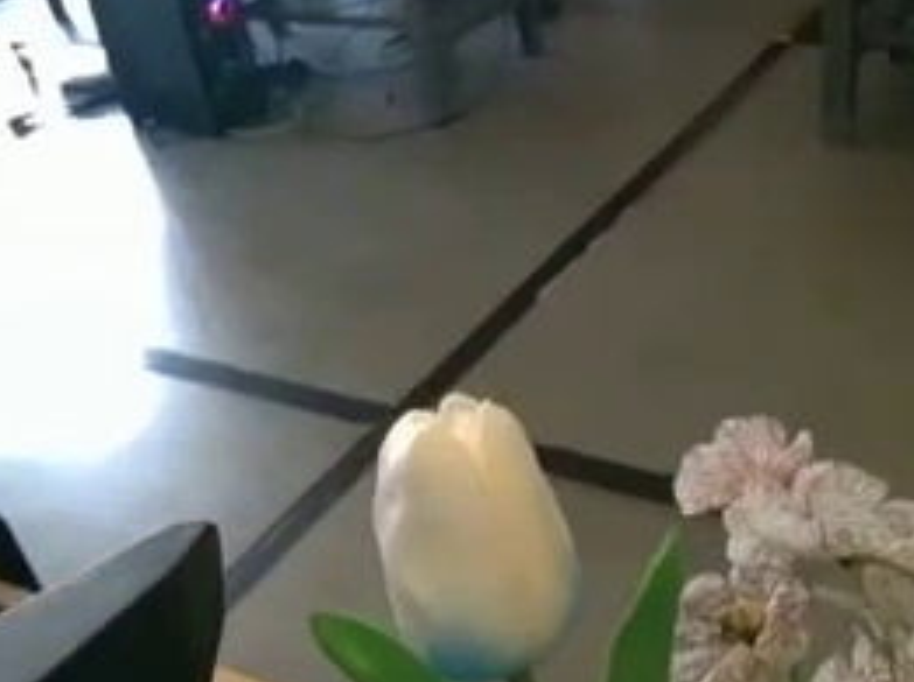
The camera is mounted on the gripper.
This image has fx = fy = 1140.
[request] From the camera, how far is the white tulip bud at column 474, row 536?
a. 182 millimeters
b. 356 millimeters
[reply] a
[request] How wide is the white tulip bud at column 474, row 536 from the gripper's point of view?
a. 30 millimeters
b. 15 millimeters
c. 61 millimeters
[reply] a
[request] Check the length of the white tulip bud at column 474, row 536.
a. 46 millimeters
b. 11 millimeters
c. 22 millimeters
[reply] a
